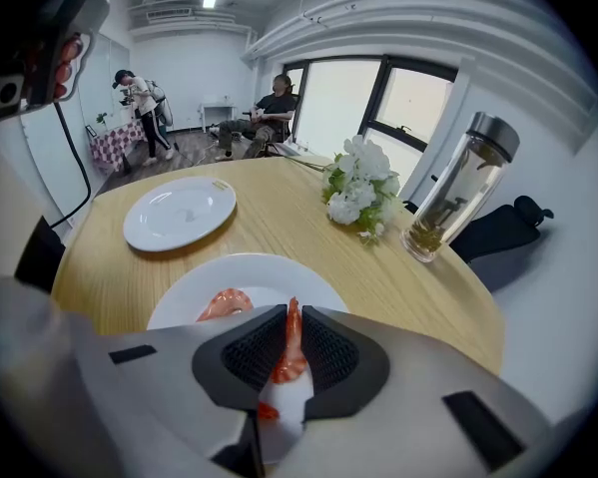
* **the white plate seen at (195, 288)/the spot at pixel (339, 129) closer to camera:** the white plate seen at (195, 288)
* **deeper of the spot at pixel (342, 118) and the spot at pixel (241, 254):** the spot at pixel (342, 118)
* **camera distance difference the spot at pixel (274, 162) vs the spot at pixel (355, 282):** 18.2 centimetres
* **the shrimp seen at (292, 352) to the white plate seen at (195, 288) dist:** 8.7 centimetres
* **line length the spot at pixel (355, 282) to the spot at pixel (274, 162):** 31.0 centimetres
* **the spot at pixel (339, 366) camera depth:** 6.8 centimetres
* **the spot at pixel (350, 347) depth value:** 6.8 centimetres
